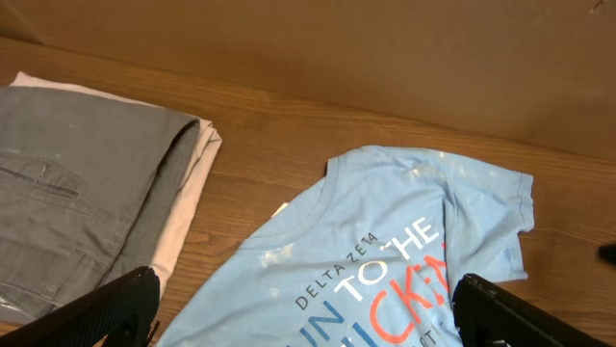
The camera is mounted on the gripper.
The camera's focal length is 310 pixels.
whats closer to the camera the spot at pixel (63, 20) or the spot at pixel (214, 290) -> the spot at pixel (214, 290)
the spot at pixel (440, 229) or the spot at pixel (64, 161) nearer to camera -> the spot at pixel (64, 161)
What is the distance between the camera and the spot at pixel (287, 49)? [millimetres] A rough figure will do. -> 431 mm
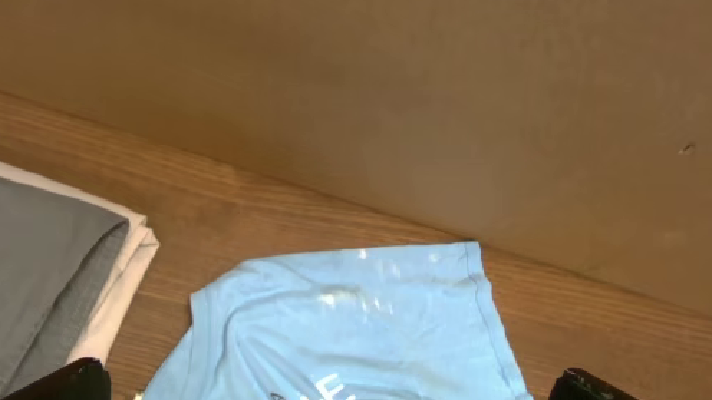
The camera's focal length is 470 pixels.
whats closer to the camera the spot at pixel (666, 284) or the spot at pixel (165, 23) -> the spot at pixel (165, 23)
the spot at pixel (234, 9) or the spot at pixel (185, 145) nearer to camera -> the spot at pixel (234, 9)
What is the distance between the camera and the spot at pixel (261, 76)? [millimetres] A rough figure will do. -> 385 mm
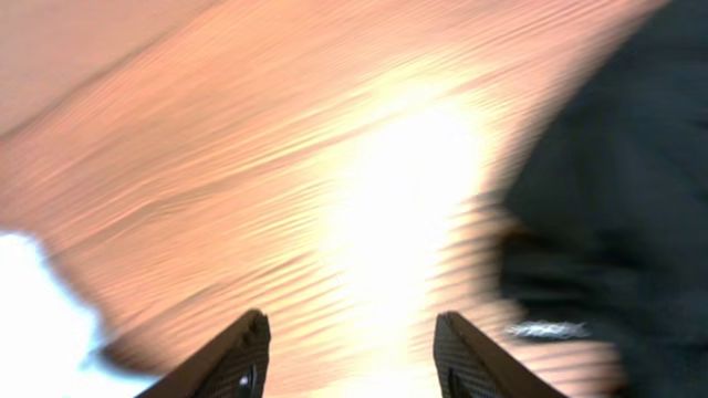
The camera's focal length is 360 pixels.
whats closer to the camera the spot at pixel (538, 229) or the spot at pixel (358, 328) -> the spot at pixel (538, 229)
the spot at pixel (91, 372) or the spot at pixel (257, 79) nearer to camera -> the spot at pixel (257, 79)
What is the distance between the camera and the spot at pixel (257, 51)? [millimetres] A rough figure will do. -> 330 mm
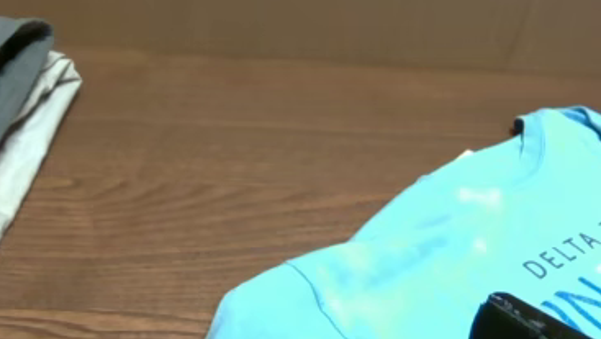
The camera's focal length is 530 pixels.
whats closer to the camera the spot at pixel (249, 311) or the spot at pixel (567, 7) -> the spot at pixel (249, 311)
the spot at pixel (48, 321) or the spot at pixel (17, 58) nearer to camera -> the spot at pixel (48, 321)
What is the distance between the camera and the spot at pixel (17, 130)? [millimetres] A rough figure will do. -> 389 mm
